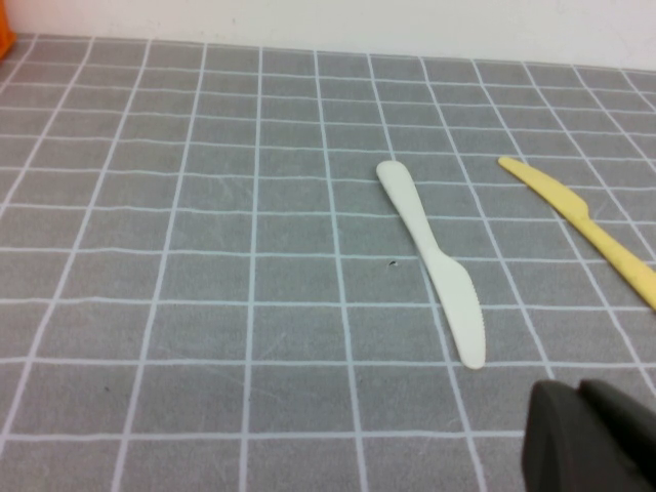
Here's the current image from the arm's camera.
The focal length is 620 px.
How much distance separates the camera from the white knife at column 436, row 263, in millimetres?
362 mm

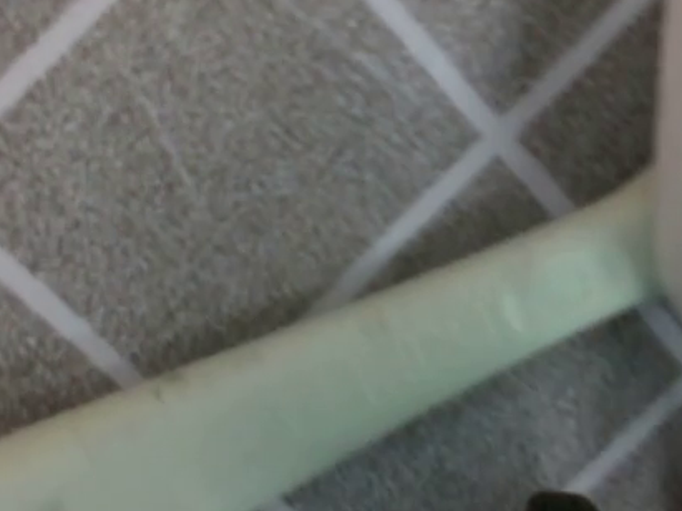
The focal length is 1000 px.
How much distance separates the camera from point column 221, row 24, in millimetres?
100 mm

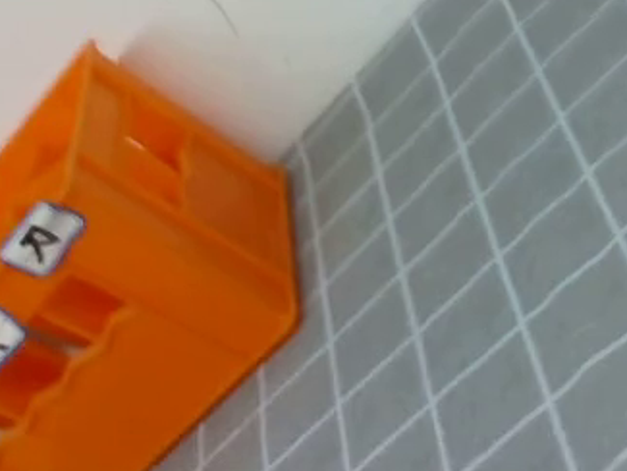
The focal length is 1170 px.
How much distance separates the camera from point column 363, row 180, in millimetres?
560 mm

